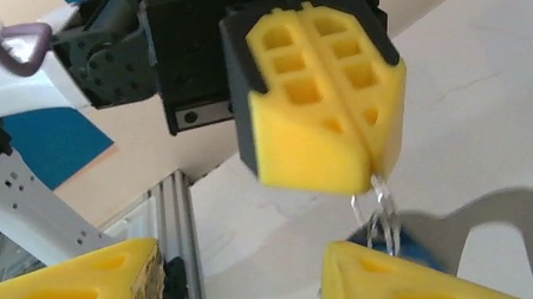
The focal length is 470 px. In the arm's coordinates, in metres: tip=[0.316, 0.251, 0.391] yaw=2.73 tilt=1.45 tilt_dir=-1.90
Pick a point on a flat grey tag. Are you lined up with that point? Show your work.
Flat grey tag: pixel (527, 239)
Going straight down, the gripper lands: below the picture
Offset right in the picture ≈ 0.062 m
Offset up in the picture ≈ 0.219 m
Picture right, in the arm's axes = (cos(yaw), sin(yaw)) = (cos(2.73), sin(2.73)) = (-0.916, 0.400)
Picture up, in the arm's axes = (-sin(yaw), cos(yaw)) = (-0.400, -0.916)
Move = offset right × picture right + offset up × picture up = 0.062 × (-0.916, 0.400) + 0.219 × (-0.400, -0.916) = (-0.144, -0.176) m
Target = tip + move = (0.316, 0.251) + (-0.144, -0.176) = (0.172, 0.075) m
Length of the move = √((-0.144)² + (-0.176)²) = 0.227 m
Lined up (within 0.02 m)? 0.227 ≥ 0.02, so no
